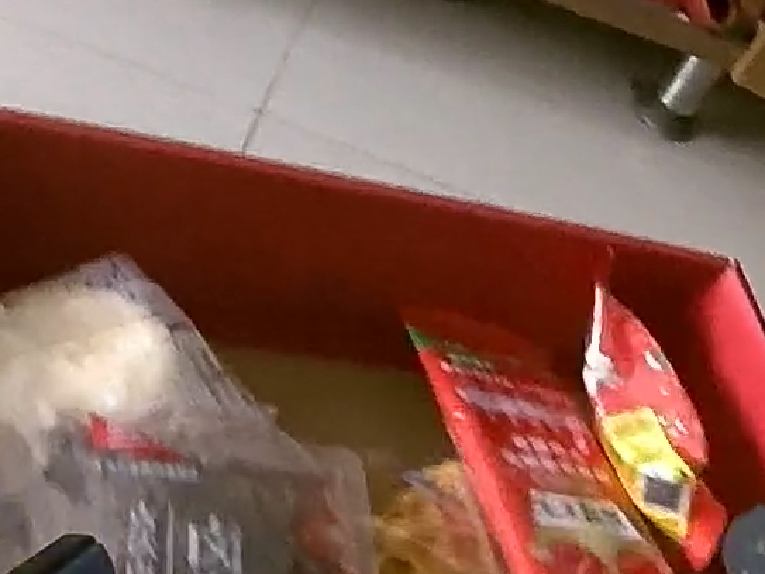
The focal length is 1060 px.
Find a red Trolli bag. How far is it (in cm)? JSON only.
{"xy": [648, 420], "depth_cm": 30.6}
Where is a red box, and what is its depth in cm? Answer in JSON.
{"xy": [250, 219], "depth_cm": 29.8}
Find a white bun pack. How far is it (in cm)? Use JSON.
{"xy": [54, 360], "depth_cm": 23.5}
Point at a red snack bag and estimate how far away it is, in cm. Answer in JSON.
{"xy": [550, 485], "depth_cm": 29.4}
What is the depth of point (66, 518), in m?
0.199
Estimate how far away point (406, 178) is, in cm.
83.7
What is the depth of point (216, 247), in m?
0.303
